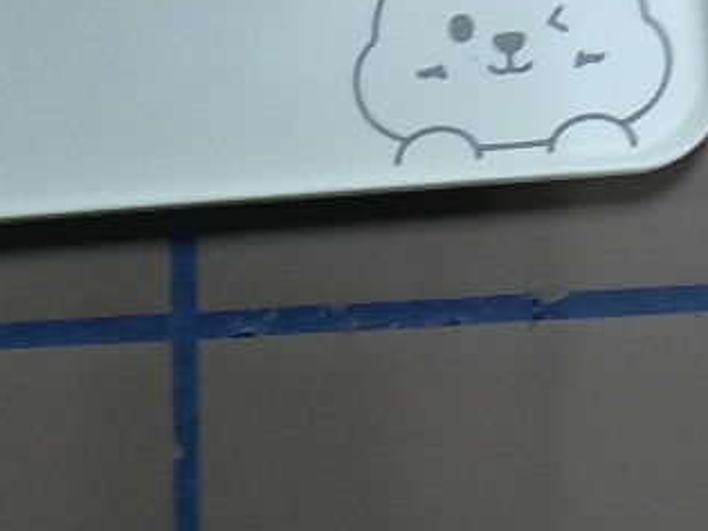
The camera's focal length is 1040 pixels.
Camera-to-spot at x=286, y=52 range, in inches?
15.4 inches
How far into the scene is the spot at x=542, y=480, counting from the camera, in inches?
13.7 inches
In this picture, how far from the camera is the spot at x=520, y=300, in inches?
14.2 inches
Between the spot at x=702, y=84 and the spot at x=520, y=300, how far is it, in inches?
3.9 inches
